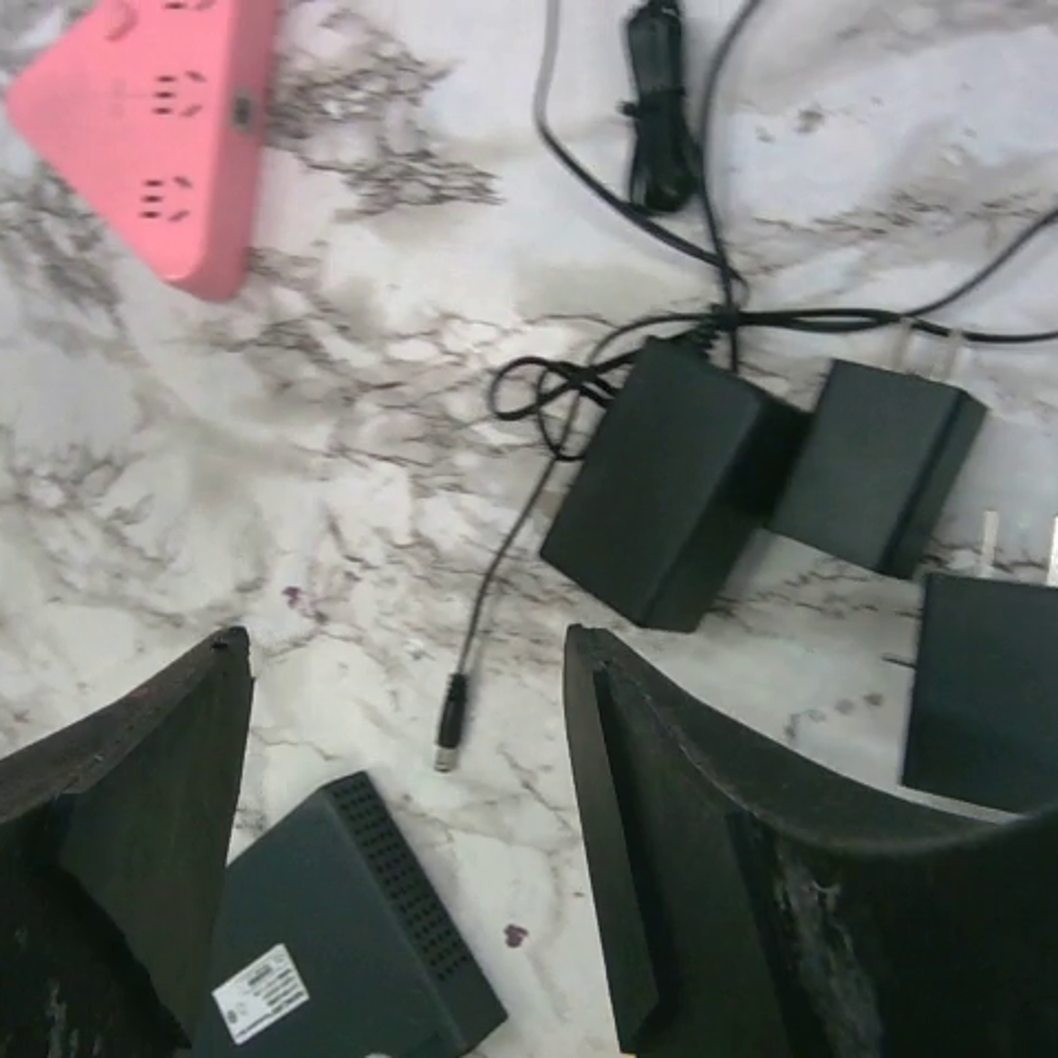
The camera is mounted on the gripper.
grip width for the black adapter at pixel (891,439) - 3.7 cm
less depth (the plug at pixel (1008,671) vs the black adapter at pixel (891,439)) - The plug
